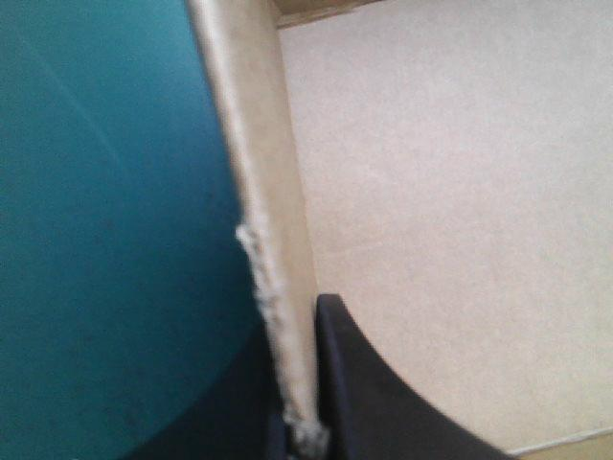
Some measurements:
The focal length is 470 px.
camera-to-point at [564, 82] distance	16.8 cm
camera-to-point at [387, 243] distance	17.3 cm
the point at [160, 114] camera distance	17.0 cm
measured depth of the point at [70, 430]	18.2 cm
